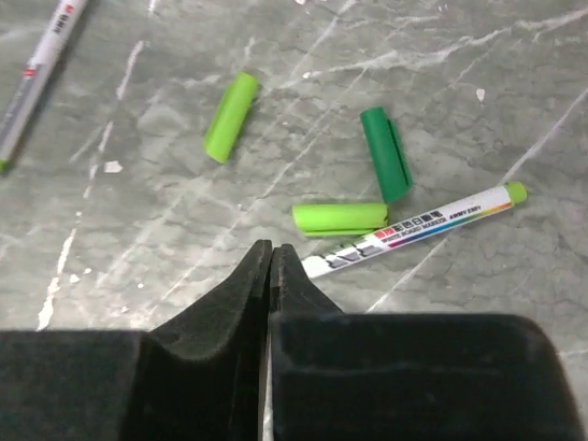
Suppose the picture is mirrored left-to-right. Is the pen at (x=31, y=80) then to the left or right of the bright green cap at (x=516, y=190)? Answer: right
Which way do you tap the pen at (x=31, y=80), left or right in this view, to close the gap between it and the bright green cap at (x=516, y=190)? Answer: right
